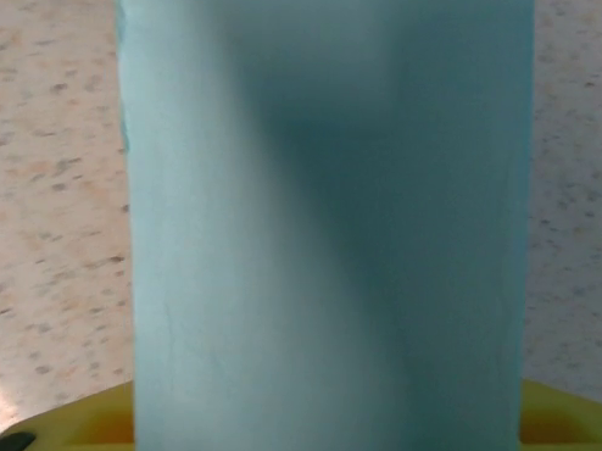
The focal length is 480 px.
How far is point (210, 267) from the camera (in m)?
0.048
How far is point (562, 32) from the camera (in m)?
0.183
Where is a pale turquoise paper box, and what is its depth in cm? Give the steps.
Pixel: (327, 67)
Edge pixels: (131, 201), (525, 201)
Size in the image = 525 − 131 = 394 px
True size ≈ 4.1 cm
Depth = focal length × true size / size in the image = 480 × 4.1 / 394 = 5.0 cm
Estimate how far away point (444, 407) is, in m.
0.050
